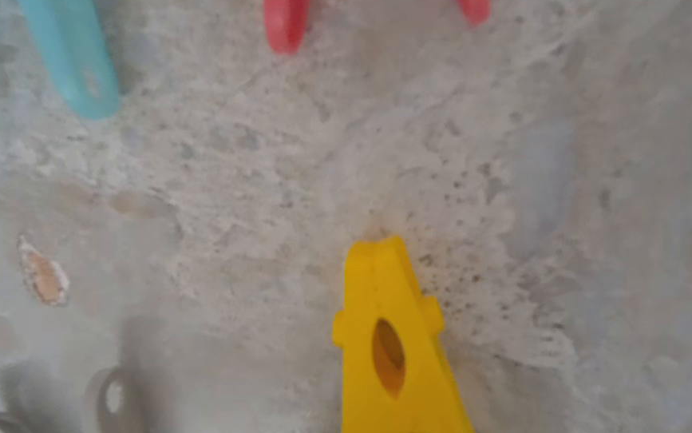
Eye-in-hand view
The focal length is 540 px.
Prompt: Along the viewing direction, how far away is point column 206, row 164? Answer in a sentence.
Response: That's 4 inches.

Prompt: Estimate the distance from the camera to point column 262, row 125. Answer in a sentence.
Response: It's 3 inches away.

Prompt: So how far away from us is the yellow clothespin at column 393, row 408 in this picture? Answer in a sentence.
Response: The yellow clothespin at column 393, row 408 sits about 3 inches away.

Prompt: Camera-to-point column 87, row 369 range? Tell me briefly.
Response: About 4 inches.

